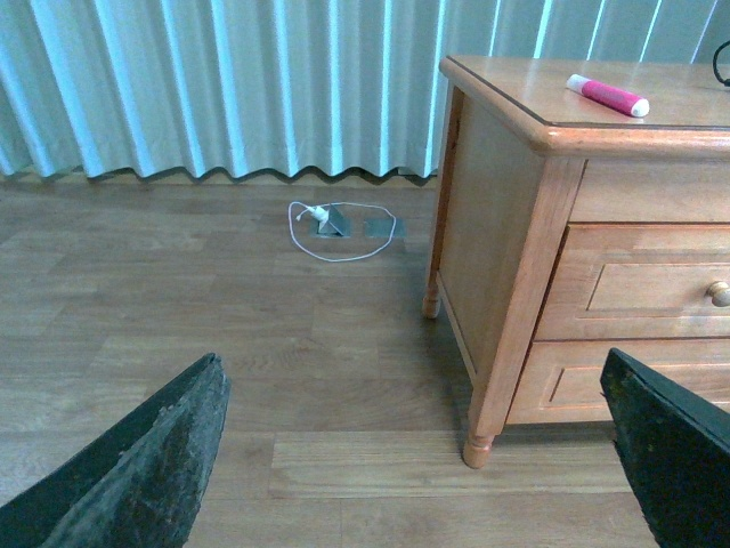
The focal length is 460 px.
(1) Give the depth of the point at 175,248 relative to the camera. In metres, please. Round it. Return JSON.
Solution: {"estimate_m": 1.18}
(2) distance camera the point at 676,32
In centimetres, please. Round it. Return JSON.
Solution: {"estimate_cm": 121}
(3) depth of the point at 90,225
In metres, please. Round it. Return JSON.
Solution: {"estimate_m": 1.27}
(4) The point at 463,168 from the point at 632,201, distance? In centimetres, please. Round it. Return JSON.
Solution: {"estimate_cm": 29}
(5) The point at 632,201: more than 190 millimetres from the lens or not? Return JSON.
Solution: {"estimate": true}
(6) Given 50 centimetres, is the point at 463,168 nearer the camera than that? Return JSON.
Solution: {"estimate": false}
